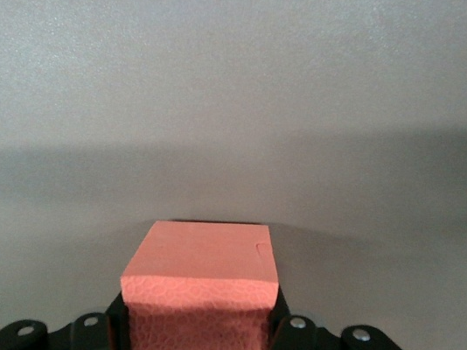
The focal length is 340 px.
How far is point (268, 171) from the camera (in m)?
0.178
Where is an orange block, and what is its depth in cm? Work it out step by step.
Location: (198, 279)
Edges: (124, 300), (275, 300)
Size in the image = 275 - 124 = 151 px
Real size ≈ 5.7 cm
Distance from the camera = focal length · real size / size in the image = 340 · 5.7 / 151 = 12.8 cm
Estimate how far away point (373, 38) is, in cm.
16.0
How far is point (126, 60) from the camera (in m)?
0.170
